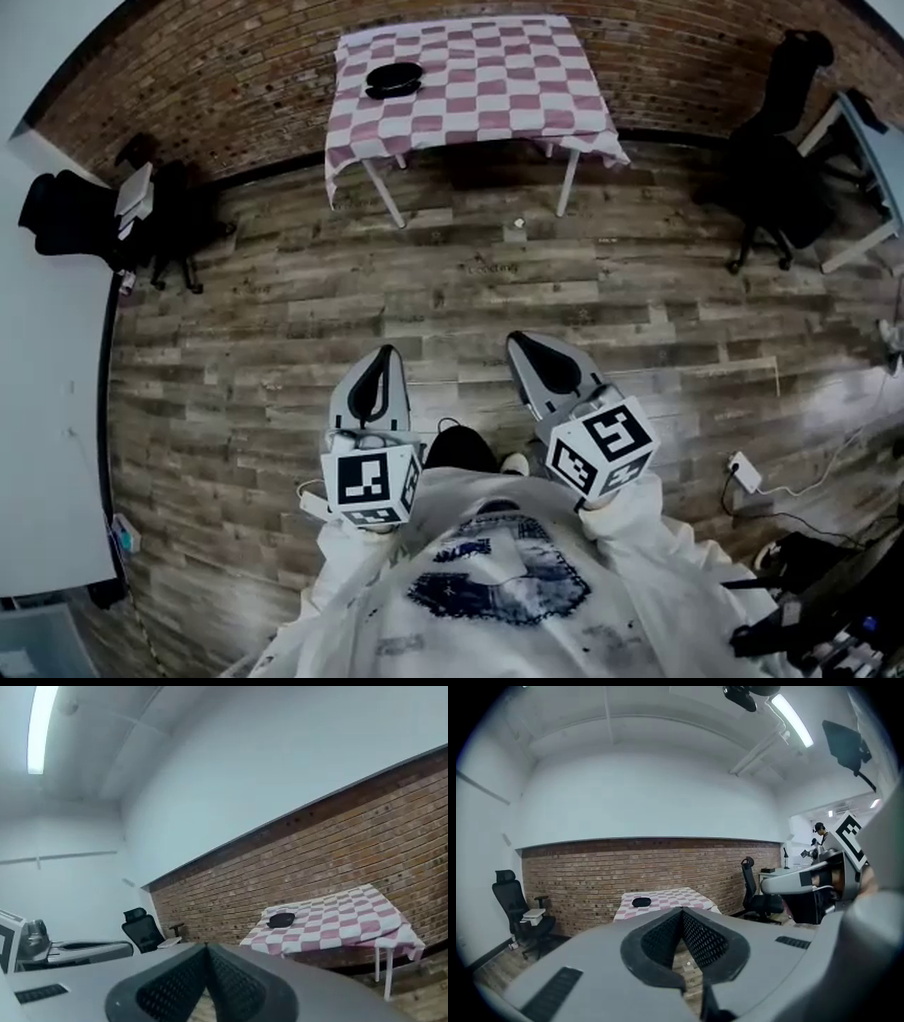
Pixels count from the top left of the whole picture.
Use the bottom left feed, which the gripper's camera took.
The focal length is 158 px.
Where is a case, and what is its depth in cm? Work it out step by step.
Pixel: (282, 920)
Edges: (268, 921), (294, 919)
Apparent size = √((294 − 268)² + (921 − 919)²) = 26 px
Actual size ≈ 14.9 cm
Depth = focal length × actual size / apparent size = 158 × 14.9 / 26 = 90.5 cm
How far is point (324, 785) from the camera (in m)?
0.849
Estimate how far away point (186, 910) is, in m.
2.063
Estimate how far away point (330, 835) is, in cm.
98.2
